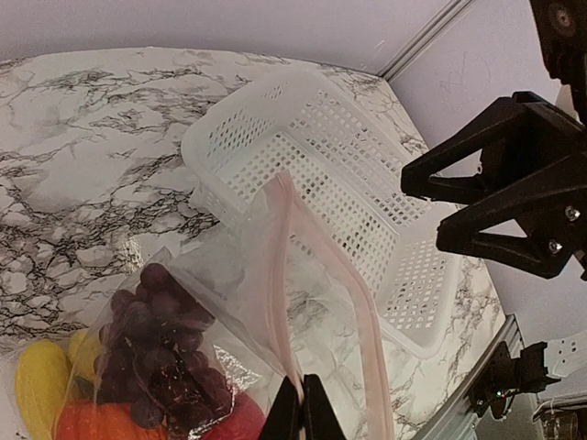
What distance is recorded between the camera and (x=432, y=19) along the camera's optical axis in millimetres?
610

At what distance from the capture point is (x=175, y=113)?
38.0 centimetres

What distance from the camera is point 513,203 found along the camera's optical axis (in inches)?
4.05

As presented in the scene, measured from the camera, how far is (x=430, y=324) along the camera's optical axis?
0.332 meters

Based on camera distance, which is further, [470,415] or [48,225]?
[470,415]

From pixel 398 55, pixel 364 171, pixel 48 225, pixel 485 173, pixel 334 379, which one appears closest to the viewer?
pixel 485 173

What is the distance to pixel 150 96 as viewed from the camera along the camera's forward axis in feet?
1.212

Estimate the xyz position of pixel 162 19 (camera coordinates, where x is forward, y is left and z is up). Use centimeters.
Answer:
(38.2, 21.6, 32.7)

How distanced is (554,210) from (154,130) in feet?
1.331

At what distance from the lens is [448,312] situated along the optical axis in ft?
1.092

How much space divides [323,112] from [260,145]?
103 millimetres

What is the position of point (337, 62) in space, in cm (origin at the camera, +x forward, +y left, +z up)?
(66.6, -9.0, 39.0)

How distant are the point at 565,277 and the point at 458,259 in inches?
16.65

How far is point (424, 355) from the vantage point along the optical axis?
288mm

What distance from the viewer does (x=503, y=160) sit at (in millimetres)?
136

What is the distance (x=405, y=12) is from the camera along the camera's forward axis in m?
0.566

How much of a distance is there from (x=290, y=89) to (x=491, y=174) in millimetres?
319

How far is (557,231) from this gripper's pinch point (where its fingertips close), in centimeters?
13.5

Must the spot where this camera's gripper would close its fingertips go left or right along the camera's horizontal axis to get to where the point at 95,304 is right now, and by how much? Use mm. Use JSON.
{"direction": "left", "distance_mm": 196}

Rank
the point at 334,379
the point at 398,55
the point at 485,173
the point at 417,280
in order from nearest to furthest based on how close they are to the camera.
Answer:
the point at 485,173 → the point at 334,379 → the point at 417,280 → the point at 398,55

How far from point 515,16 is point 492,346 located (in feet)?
2.441

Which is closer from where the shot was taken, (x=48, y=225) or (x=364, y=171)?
(x=48, y=225)

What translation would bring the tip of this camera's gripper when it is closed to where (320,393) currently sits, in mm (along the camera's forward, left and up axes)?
(-15, -5, 6)

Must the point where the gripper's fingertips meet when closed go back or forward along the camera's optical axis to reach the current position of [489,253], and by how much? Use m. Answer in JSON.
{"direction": "forward", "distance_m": 0.033}

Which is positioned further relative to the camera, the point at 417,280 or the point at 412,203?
the point at 412,203

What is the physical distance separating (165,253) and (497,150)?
11.99 inches

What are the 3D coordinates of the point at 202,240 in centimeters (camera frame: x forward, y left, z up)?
(33.2, 10.8, -1.6)
